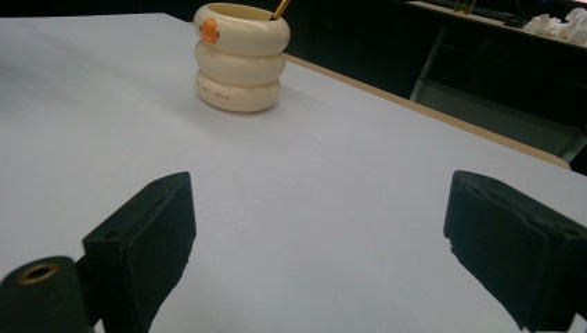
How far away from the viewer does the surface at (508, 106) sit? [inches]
59.7 inches.

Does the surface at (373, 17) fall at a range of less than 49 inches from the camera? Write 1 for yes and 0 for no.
0

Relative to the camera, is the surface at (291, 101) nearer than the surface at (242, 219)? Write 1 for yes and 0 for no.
0

